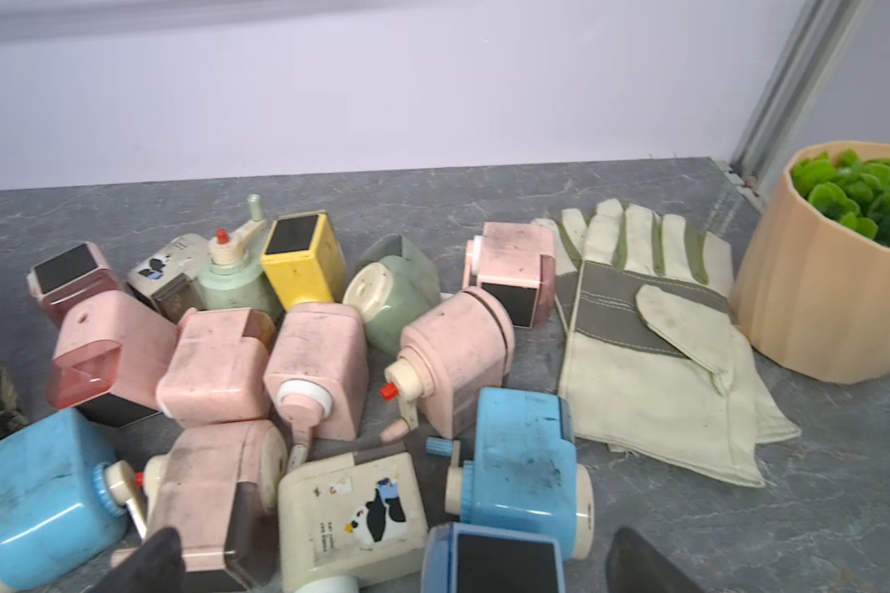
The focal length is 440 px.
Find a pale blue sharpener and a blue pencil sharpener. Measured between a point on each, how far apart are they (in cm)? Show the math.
Pale blue sharpener: pixel (50, 520), depth ≈ 25.0 cm
Blue pencil sharpener: pixel (525, 487), depth ≈ 23.6 cm
Offset in the image plane ≈ 26.7 cm
Depth offset = 25.0 - 23.6 = 1.4 cm
Straight-line distance = sqrt(offset in the image plane^2 + depth offset^2) = sqrt(26.7^2 + 1.4^2) = 26.7 cm
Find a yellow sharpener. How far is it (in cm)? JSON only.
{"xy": [303, 261], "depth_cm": 33.6}
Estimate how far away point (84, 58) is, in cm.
52.2
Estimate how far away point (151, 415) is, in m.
0.349
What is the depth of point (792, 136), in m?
0.490
